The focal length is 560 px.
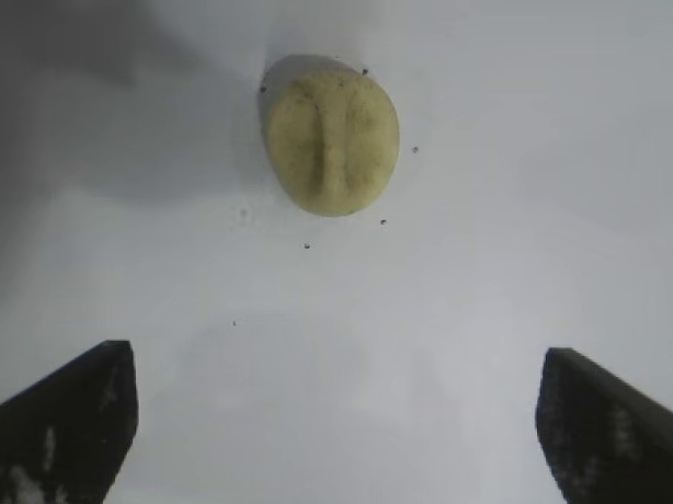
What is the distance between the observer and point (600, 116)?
0.879 feet

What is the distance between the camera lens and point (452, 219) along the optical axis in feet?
0.88

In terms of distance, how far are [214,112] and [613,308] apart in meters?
0.21

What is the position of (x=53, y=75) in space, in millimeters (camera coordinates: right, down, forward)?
(-131, -82, 262)

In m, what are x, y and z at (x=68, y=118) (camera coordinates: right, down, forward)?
(-0.125, -0.062, 0.263)

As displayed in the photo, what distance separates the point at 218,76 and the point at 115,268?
10.3 centimetres

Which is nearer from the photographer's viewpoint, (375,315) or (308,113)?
(308,113)

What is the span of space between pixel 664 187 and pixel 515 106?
8.2 cm

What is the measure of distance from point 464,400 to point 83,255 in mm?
194

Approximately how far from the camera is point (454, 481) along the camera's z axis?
278mm

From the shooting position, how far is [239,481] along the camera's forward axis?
27.6 cm

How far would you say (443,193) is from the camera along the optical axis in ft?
0.88

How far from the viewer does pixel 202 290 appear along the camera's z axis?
0.883 feet

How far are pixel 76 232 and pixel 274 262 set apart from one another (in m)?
0.09

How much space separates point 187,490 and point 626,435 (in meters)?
0.23

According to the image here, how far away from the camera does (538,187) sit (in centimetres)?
26.9

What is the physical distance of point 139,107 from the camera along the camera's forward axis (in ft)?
0.86

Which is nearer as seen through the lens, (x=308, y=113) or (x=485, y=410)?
(x=308, y=113)

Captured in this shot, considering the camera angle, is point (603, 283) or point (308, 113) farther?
point (603, 283)

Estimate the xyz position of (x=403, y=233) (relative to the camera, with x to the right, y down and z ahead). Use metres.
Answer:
(0.032, -0.009, 0.270)

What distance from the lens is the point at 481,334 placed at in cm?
27.3
